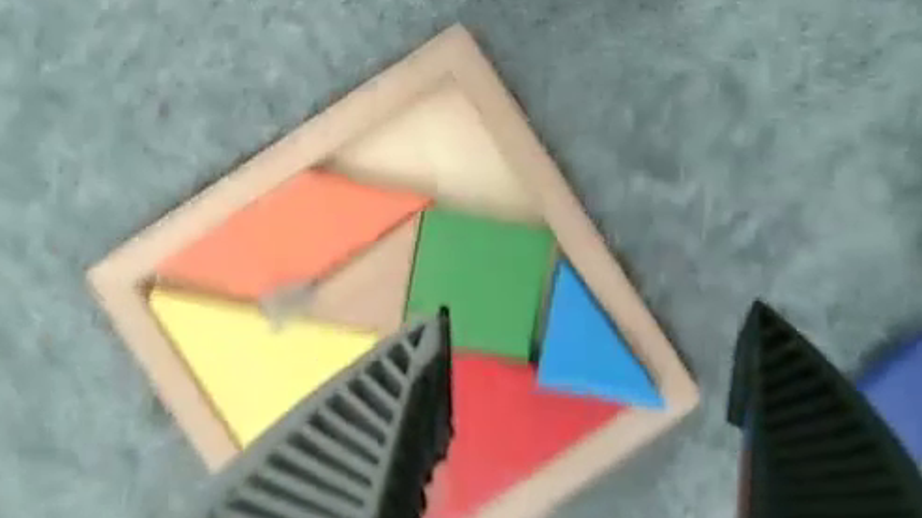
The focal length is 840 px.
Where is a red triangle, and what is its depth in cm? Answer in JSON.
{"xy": [513, 425], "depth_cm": 22.6}
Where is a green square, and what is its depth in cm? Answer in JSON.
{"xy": [479, 266], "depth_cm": 22.4}
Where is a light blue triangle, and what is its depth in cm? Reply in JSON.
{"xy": [588, 359], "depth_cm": 22.5}
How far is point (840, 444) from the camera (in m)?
0.095
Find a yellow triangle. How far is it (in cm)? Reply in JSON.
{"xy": [255, 369], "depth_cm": 22.5}
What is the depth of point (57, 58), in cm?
23.2
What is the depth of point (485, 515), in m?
0.228
